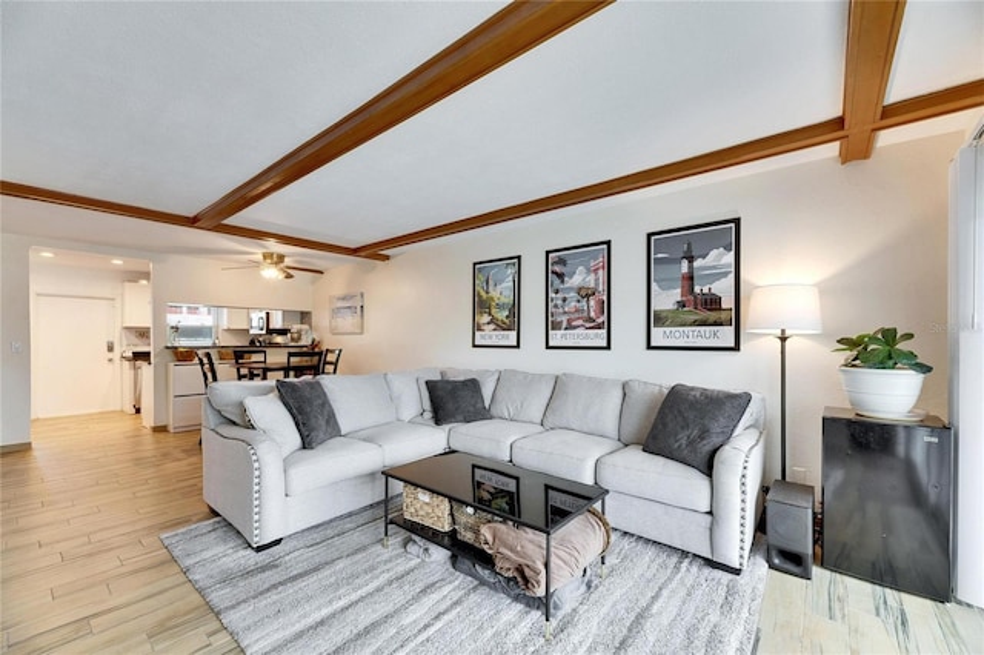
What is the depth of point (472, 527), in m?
2.22
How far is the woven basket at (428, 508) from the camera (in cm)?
236.9
